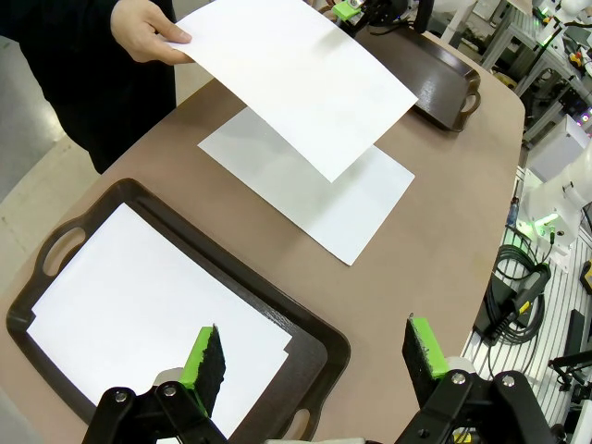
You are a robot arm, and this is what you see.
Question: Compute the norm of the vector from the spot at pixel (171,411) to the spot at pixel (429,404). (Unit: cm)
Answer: About 7.3 centimeters, straight-line.

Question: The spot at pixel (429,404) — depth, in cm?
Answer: I'd say 7.9 centimeters.

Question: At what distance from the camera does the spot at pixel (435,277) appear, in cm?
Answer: Estimated at 48.7 centimeters.

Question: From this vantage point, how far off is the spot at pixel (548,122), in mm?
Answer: Approximately 1750 millimeters.

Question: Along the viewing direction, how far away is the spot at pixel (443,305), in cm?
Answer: 47.3 centimeters, roughly.

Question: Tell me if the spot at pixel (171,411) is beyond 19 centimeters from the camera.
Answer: No.

